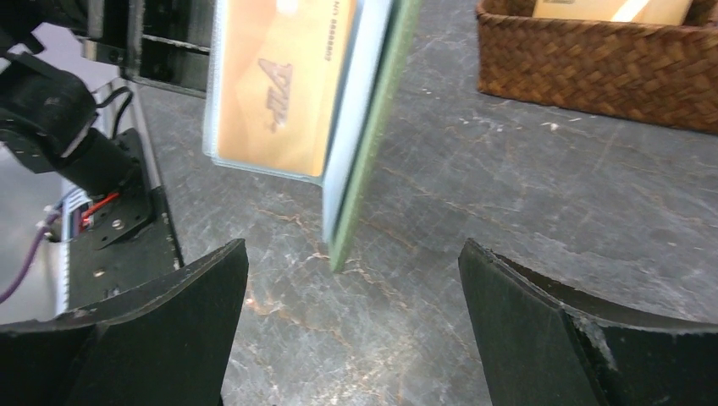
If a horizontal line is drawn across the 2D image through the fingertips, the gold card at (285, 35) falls above it.
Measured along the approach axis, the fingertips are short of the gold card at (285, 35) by 3.1 in.
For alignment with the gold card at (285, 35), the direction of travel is left.
